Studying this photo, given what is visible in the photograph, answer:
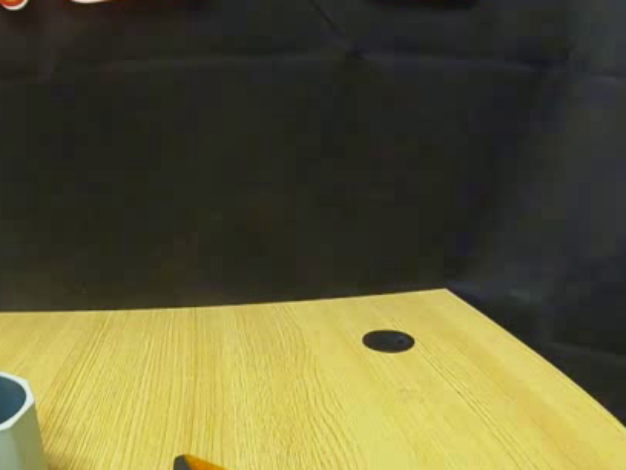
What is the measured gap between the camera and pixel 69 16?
40.6 centimetres

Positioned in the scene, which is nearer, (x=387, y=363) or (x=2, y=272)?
(x=387, y=363)

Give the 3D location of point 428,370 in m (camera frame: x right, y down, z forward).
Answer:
(0.114, 0.126, 0.420)

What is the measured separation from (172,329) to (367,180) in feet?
0.913

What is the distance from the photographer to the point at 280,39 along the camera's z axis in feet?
1.534

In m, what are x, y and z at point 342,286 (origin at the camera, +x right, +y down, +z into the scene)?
(0.038, 0.066, 0.589)

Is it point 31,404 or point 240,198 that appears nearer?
point 31,404

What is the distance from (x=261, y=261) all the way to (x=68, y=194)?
0.759 feet

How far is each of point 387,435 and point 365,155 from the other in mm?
322

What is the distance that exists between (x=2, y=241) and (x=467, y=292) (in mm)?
586

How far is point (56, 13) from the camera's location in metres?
0.400

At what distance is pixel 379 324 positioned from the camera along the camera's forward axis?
1.698 feet

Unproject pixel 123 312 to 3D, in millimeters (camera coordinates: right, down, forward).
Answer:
(-214, 102, 526)

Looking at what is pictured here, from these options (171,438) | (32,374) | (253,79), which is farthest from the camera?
(253,79)

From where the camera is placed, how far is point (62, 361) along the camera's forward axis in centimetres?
39.8

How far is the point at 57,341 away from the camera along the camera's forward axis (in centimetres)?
43.7

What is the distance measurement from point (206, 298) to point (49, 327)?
18.5cm

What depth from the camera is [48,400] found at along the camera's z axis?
330mm

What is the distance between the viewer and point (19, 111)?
42.9 cm

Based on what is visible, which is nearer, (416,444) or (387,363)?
(416,444)

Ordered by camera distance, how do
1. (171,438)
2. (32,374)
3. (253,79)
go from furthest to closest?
(253,79)
(32,374)
(171,438)

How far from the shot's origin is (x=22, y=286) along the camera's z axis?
503 mm

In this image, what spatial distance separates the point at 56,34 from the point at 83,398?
1.302 ft
